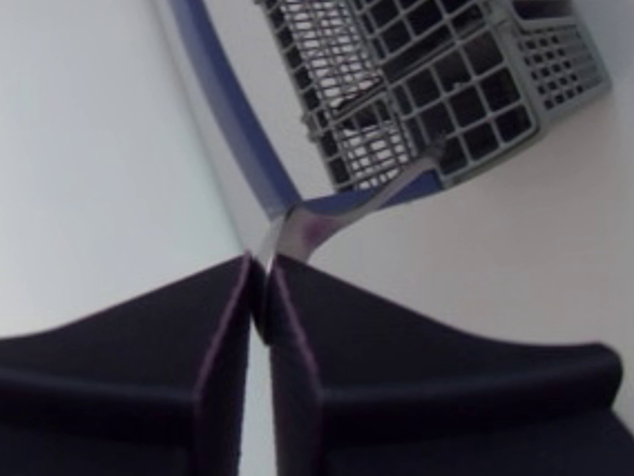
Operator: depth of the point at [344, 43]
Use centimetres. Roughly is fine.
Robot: Its depth is about 26 centimetres.
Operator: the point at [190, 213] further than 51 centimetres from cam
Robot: Yes
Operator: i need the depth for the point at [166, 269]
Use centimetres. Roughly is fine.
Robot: The point at [166, 269] sits about 65 centimetres away.
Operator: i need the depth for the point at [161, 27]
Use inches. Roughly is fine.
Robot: Its depth is about 27 inches.
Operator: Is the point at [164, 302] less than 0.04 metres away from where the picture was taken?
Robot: No
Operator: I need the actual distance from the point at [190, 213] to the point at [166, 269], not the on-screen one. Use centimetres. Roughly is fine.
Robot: My estimate is 9 centimetres.
